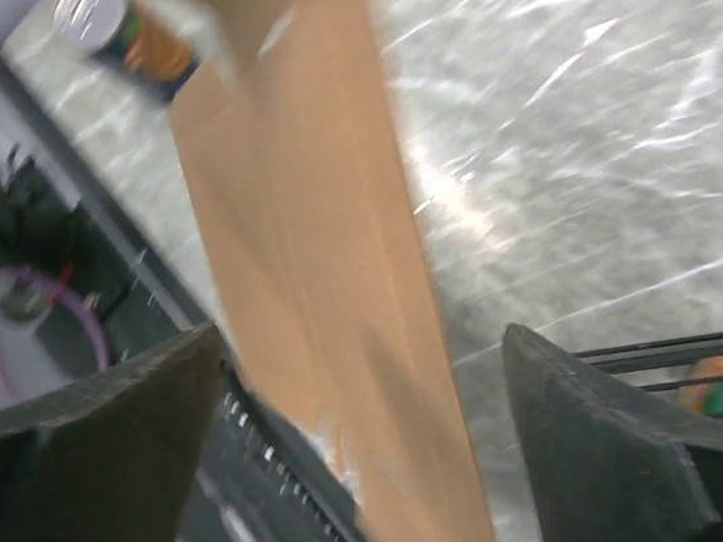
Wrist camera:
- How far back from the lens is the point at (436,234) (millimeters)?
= 436
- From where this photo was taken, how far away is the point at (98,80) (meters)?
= 0.564
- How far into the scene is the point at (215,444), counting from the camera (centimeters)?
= 46.6
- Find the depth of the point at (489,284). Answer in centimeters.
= 41.9
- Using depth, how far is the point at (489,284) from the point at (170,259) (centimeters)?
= 30.4
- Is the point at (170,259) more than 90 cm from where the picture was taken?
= no
